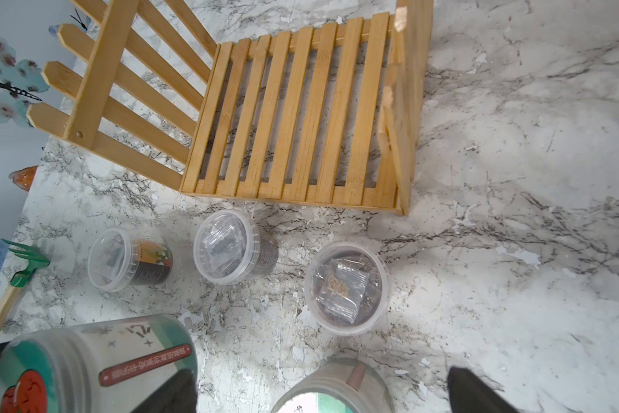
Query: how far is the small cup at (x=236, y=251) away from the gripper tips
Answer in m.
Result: Around 0.180 m, I'd say.
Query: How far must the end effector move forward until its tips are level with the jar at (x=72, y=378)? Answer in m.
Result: Roughly 0.025 m.
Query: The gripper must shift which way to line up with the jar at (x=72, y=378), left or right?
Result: Left!
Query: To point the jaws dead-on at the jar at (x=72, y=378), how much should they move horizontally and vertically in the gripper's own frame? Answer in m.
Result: The gripper should go 0.122 m to the left and 0.030 m down.
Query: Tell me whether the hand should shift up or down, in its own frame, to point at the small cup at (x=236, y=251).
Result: It's down.
